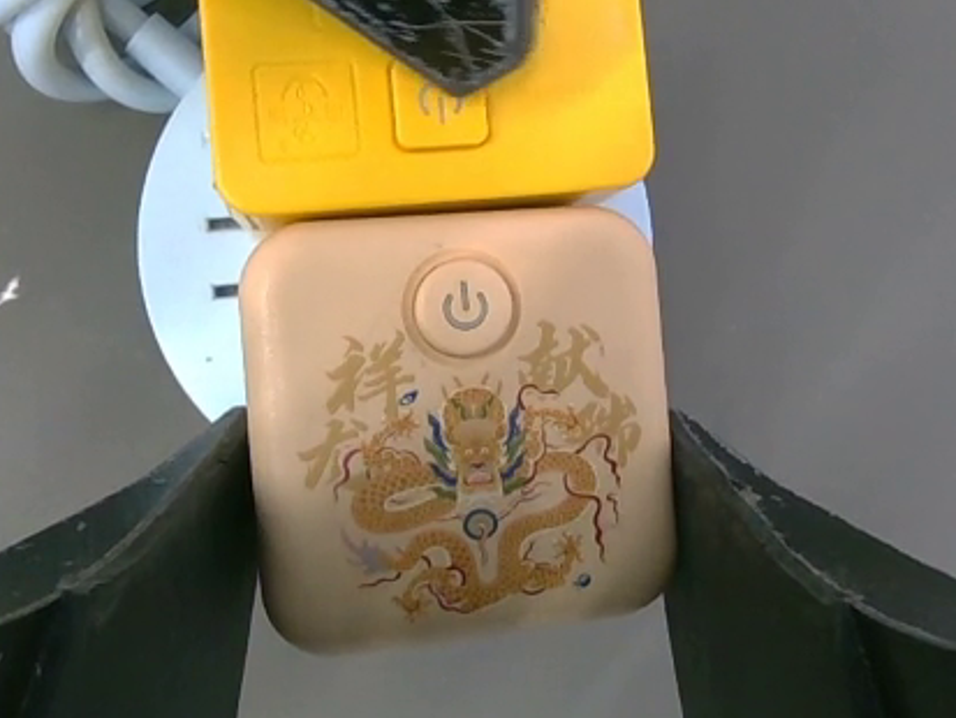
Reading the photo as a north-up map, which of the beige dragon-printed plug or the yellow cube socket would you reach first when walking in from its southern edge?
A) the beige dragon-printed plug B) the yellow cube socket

A)

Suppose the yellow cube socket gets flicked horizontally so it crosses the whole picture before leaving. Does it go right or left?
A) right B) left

A)

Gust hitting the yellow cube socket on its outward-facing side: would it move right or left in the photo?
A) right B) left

A)

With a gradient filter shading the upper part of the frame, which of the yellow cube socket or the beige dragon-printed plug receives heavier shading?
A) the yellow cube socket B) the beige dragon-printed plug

A)

